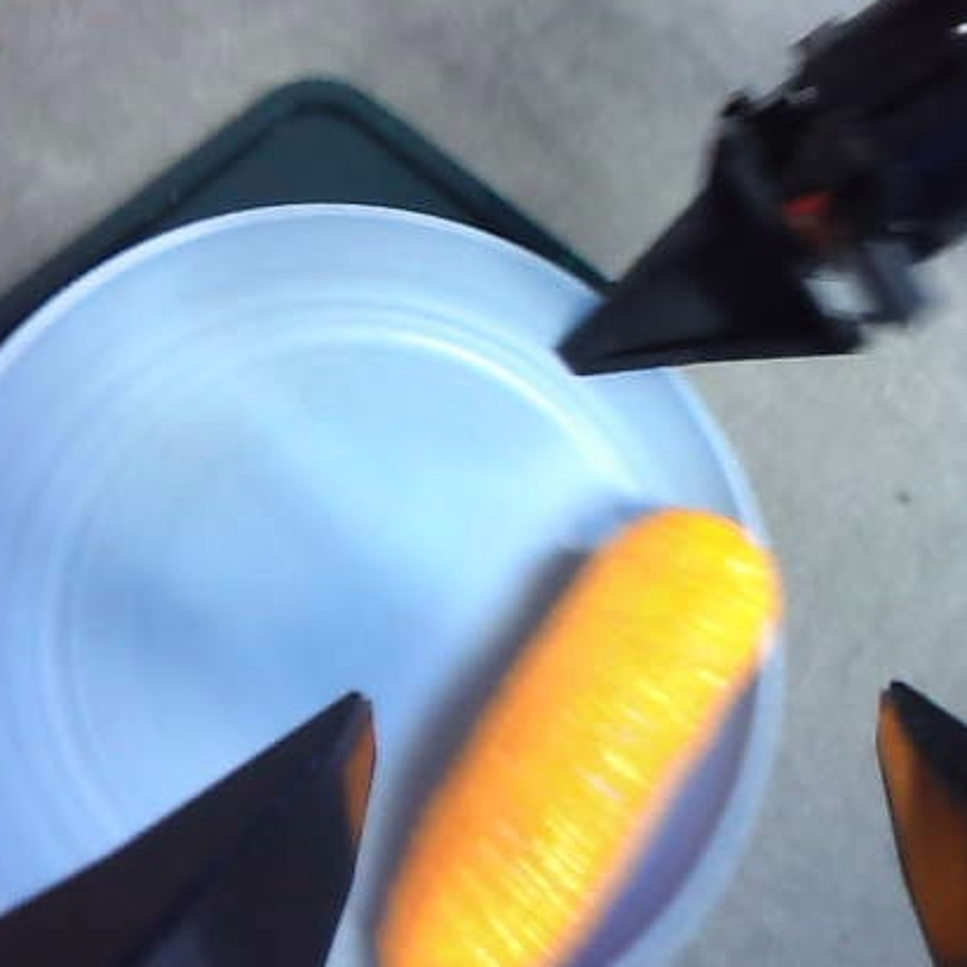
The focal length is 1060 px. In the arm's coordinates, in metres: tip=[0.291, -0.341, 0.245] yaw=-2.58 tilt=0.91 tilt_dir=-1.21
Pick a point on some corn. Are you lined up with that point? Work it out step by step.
Corn: pixel (587, 810)
Spot straight below the gripper: (481, 899)
Gap right in the picture ≈ 0.025 m
Gap up in the picture ≈ 0.021 m
Picture right, in the arm's axes = (cos(yaw), sin(yaw)) = (cos(-2.58), sin(-2.58)) = (-0.846, -0.533)
Picture up, in the arm's axes = (-sin(yaw), cos(yaw)) = (0.533, -0.846)
Move = gap right · picture right + gap up · picture up = 0.025 · (-0.846, -0.533) + 0.021 · (0.533, -0.846) = (-0.010, -0.031) m
New position = tip + move = (0.291, -0.341) + (-0.010, -0.031) = (0.281, -0.372) m
Length of the move = √((-0.010)² + (-0.031)²) = 0.033 m
Lined up (within 0.02 m)? 0.033 ≥ 0.02, so no
